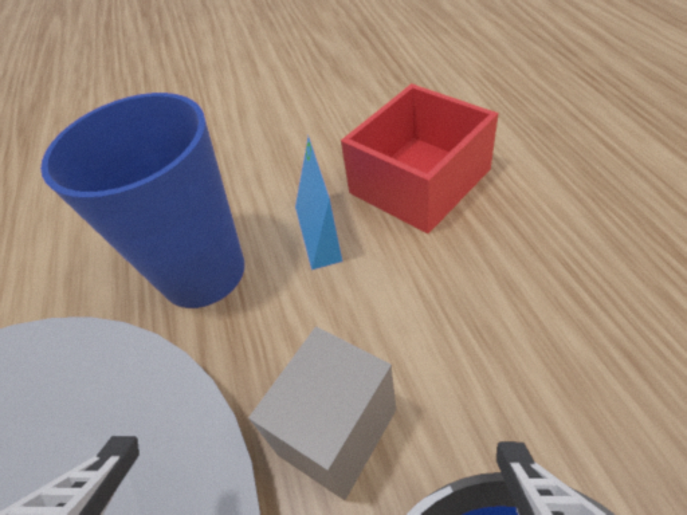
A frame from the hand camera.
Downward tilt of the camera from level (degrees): 50
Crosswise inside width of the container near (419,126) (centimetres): 6
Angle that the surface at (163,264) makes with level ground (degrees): 83
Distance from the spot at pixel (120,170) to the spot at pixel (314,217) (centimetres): 10
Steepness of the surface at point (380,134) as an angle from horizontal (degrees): 90
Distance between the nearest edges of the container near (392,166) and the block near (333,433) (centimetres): 10
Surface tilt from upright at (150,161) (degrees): 7
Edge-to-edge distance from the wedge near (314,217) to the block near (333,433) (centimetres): 7
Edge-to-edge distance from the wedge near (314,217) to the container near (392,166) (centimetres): 2
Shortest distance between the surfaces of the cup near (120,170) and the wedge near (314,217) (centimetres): 4
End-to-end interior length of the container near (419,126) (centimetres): 6
